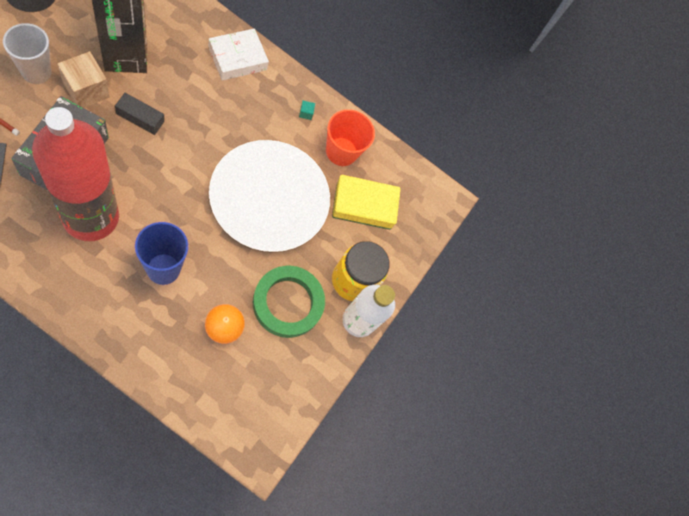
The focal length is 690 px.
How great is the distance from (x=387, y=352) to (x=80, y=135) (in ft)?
4.58

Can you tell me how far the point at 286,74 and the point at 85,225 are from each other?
470mm

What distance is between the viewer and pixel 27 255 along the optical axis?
1.07 metres

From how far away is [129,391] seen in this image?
1.04 m

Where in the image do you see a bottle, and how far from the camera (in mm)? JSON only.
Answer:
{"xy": [77, 175], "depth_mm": 882}

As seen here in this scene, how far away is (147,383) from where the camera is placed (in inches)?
41.24

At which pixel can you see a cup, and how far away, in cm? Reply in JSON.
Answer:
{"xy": [348, 137], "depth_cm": 124.7}

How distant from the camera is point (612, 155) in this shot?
2.53m

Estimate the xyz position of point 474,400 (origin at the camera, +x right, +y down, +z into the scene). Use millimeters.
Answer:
(399, 436, 2116)

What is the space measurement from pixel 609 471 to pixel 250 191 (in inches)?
62.01

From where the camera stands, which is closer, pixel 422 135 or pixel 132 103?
pixel 132 103

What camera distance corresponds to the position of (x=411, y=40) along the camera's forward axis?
2.50m

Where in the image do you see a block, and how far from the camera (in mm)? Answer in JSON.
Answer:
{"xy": [83, 80], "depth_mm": 1120}

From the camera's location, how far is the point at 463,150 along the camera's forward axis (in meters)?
2.40

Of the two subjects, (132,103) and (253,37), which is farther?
(253,37)

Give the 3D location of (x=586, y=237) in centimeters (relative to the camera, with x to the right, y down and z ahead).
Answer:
(83.9, -7.0, 239.3)

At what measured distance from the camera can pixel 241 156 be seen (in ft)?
3.88

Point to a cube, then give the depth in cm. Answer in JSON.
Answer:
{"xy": [307, 110], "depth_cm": 123.2}

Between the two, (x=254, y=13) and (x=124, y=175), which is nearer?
(x=124, y=175)

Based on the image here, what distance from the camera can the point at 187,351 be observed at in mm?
1076

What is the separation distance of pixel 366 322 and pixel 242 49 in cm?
55.0
